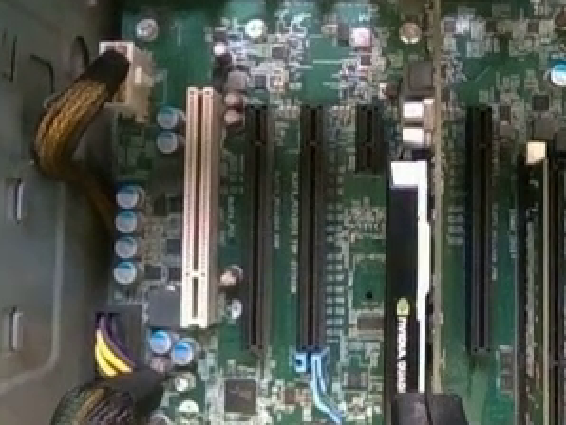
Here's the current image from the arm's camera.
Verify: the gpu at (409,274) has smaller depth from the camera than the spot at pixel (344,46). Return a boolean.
True
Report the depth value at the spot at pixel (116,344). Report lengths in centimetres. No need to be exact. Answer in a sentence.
Looking through the camera, the spot at pixel (116,344) is about 26 centimetres away.
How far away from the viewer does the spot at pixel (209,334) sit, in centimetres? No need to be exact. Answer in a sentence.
The camera is separated from the spot at pixel (209,334) by 28 centimetres.
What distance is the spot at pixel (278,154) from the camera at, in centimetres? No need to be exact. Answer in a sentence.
Measured from the camera, the spot at pixel (278,154) is 28 centimetres away.
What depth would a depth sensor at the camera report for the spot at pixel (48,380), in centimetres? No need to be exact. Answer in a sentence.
In camera coordinates, the spot at pixel (48,380) has a depth of 25 centimetres.
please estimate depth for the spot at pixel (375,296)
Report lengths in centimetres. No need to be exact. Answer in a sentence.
The distance between the lens and the spot at pixel (375,296) is 28 centimetres.
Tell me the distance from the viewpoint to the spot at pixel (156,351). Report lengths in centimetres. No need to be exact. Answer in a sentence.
From where the picture was taken, the spot at pixel (156,351) is about 28 centimetres away.
